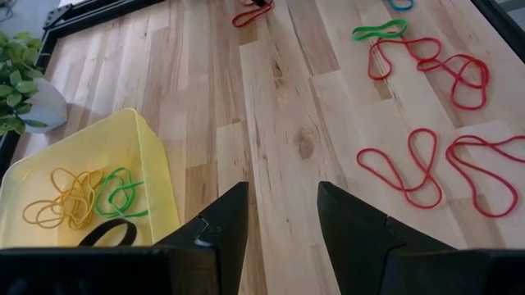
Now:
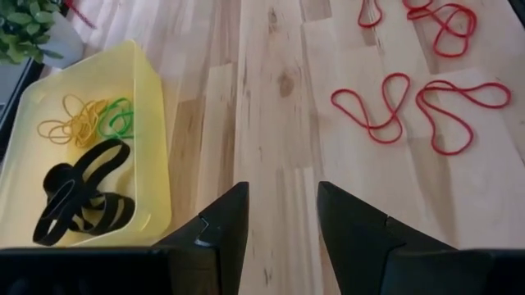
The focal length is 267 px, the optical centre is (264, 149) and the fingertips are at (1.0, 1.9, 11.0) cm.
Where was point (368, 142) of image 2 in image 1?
[407, 208]
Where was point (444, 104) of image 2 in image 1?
[477, 160]
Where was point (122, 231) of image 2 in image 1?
out of view
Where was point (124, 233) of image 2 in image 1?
out of view
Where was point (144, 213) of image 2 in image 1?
out of view
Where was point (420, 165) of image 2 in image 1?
[468, 230]
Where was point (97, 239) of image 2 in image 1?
out of view
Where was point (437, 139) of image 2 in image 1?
[479, 200]
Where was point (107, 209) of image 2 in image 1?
out of view
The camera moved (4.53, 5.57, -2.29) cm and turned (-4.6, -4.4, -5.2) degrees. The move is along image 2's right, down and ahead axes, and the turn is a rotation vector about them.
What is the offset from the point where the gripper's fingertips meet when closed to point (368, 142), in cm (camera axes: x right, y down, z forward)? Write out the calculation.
Same point in image 1: (407, 208)
Lens distortion: small
With the camera's turn undone = (407, 208) rotated by (4.6, 4.4, 5.2) degrees = (427, 202)
Disparity in y = 202 - 142 = 60 px
Pixels from centre = 202 - 149 = 53 px
Depth = (focal length * move down - pixels from centre * move ahead) / disparity = (267 * 5.57 - 53 * (-2.29)) / 60 = (1487.19 - (-121.37)) / 60 = 1608.56 / 60 = 26.8 cm
Right of the camera = (x - centre x) * depth / focal length = (368 - 264) * 26.8 / 267 = 10.4 cm
Down from the camera = (y - centre y) * depth / focal length = (142 - 149) * 26.8 / 267 = -0.7 cm
Offset = (right, down, depth) - fingertips = (10.4, -0.7, 26.8) - (1.0, 1.9, 11.0) = (9.4, -2.6, 15.8) cm
Would closing now pinch that exact spot? no
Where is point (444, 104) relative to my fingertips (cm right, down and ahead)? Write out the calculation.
Same point in image 1: (477, 160)
Lens distortion: small
With the camera's turn undone = (477, 160) rotated by (4.6, 4.4, 5.2) degrees = (511, 160)
Disparity in x = 511 - 444 = 67 px
Pixels from centre = 511 - 264 = 247 px
Depth = (focal length * move right - pixels from centre * move ahead) / disparity = (267 * 4.53 - 247 * (-2.29)) / 67 = (1209.51 - (-565.63)) / 67 = 1775.14 / 67 = 26.5 cm
Right of the camera ~ 18.1 cm
Down from the camera ~ -4.6 cm
Offset = (right, down, depth) - fingertips = (18.1, -4.6, 26.5) - (1.0, 1.9, 11.0) = (17.1, -6.5, 15.5) cm
Would closing now pinch that exact spot? no
